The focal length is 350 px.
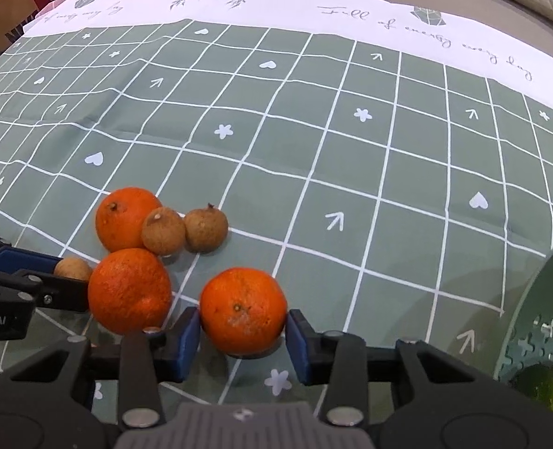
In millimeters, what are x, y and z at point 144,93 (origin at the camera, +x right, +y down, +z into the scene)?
(-118, -121, 286)

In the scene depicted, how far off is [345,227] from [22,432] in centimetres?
19.1

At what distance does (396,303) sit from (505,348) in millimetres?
91

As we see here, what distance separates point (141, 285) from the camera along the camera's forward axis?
0.518 ft

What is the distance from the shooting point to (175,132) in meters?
0.256

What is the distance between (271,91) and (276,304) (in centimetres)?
19.7

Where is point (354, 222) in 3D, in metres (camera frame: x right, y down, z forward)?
(0.048, -0.001, 0.210)

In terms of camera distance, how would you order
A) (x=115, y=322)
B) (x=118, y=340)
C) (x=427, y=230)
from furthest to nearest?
(x=427, y=230), (x=118, y=340), (x=115, y=322)

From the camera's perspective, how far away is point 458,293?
0.183m

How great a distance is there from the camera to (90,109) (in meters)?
0.275

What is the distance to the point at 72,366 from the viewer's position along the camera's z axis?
0.068 m

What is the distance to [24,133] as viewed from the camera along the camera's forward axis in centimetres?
27.8

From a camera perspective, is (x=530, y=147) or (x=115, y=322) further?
(x=530, y=147)

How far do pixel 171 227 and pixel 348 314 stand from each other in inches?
4.12

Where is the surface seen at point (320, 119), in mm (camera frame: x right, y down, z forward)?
(34, -80, 255)

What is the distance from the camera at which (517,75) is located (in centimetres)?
29.8

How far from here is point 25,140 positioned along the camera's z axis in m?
0.271

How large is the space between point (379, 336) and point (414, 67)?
10.01 inches

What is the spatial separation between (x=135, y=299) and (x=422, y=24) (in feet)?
1.375

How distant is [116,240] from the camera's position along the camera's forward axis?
18.1 cm

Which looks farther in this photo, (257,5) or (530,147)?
(257,5)

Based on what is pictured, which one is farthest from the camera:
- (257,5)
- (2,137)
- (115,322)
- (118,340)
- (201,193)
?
(257,5)
